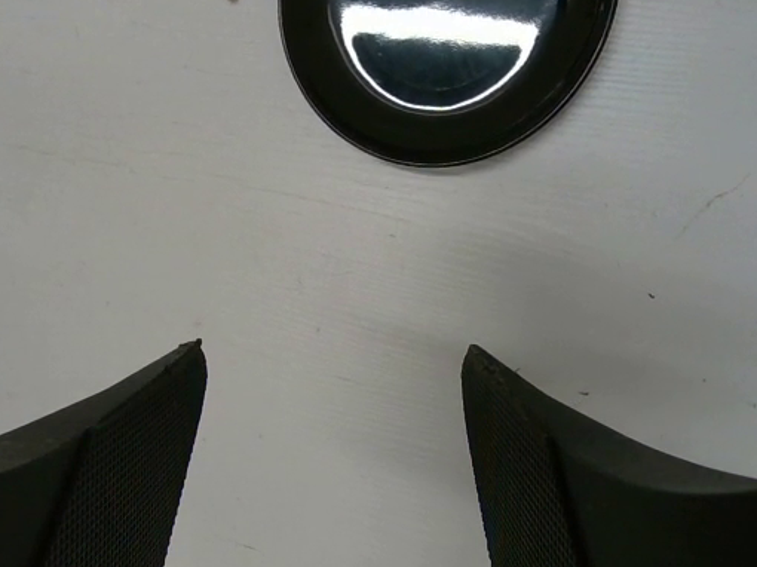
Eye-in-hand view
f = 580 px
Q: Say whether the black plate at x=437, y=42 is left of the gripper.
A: No
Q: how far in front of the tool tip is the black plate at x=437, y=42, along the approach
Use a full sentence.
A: To be level with the black plate at x=437, y=42, the gripper must still advance 0.179 m.
